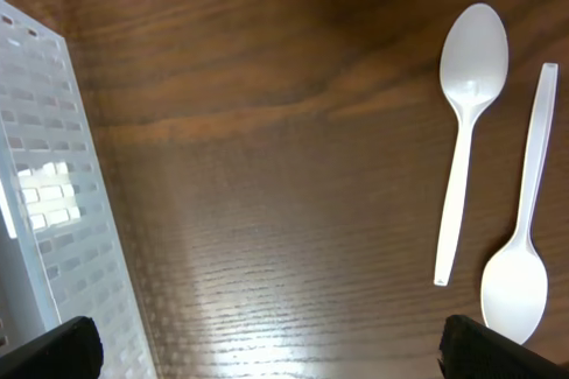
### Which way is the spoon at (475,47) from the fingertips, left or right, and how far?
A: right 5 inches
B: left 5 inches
A

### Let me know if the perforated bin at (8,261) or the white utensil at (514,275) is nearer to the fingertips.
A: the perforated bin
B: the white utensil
B

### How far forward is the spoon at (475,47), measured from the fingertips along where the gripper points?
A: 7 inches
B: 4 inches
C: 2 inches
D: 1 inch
A

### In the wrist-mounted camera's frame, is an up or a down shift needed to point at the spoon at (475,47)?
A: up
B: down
A

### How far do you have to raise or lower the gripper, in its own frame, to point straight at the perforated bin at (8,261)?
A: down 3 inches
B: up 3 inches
A

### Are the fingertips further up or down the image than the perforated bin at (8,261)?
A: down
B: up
A

